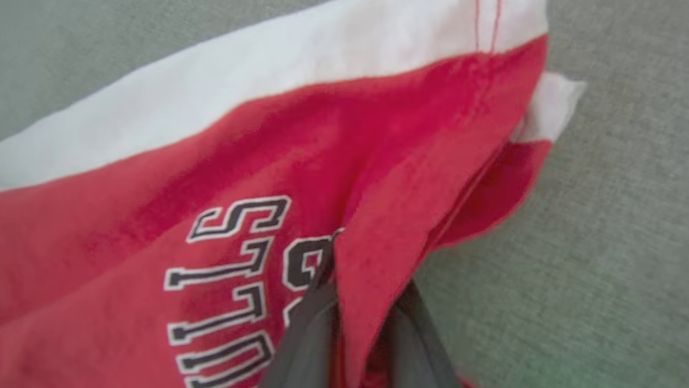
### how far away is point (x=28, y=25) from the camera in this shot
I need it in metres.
approx. 0.232 metres

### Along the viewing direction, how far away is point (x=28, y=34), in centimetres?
approx. 22.7 centimetres

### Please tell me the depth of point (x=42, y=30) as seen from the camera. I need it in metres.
approx. 0.216 metres

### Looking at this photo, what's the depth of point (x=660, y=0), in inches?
approx. 3.4 inches

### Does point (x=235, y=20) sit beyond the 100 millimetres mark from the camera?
yes

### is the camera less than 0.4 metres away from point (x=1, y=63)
yes

